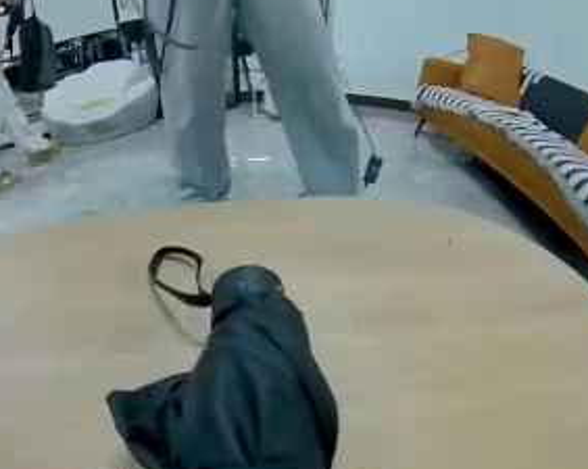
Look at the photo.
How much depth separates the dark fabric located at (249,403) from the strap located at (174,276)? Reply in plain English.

Relative to the dark fabric located at (249,403), the strap located at (174,276) is further back by 13.0 centimetres.

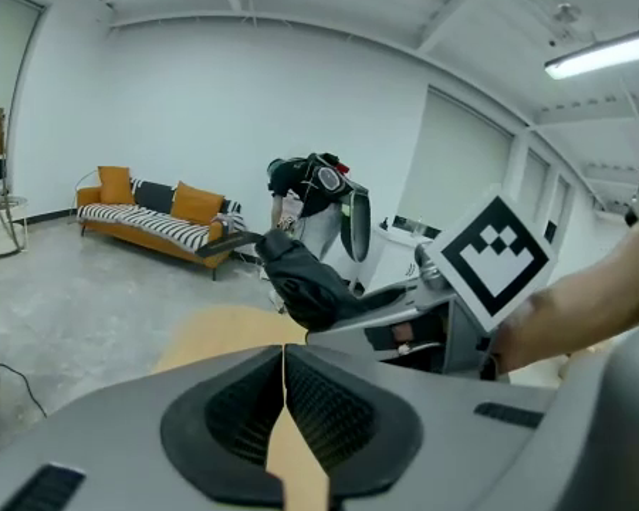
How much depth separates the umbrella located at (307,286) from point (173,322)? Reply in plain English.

Relative to the umbrella located at (307,286), point (173,322) is further back by 92.8 centimetres.

